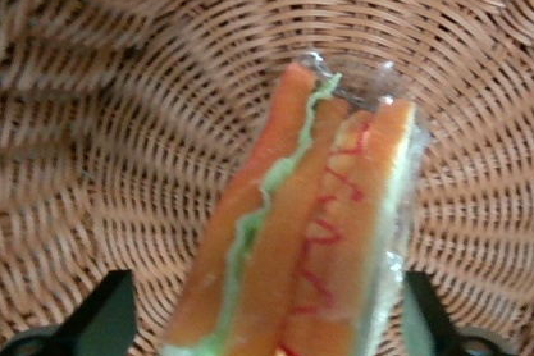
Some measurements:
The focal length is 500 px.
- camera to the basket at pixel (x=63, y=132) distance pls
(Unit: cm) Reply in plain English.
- The basket at pixel (x=63, y=132) sits about 21.1 cm away.
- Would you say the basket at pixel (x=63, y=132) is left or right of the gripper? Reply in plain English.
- Left, as far as I can tell.
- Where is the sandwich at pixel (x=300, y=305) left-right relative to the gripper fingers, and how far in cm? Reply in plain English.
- 1.0 cm to the right, approximately.
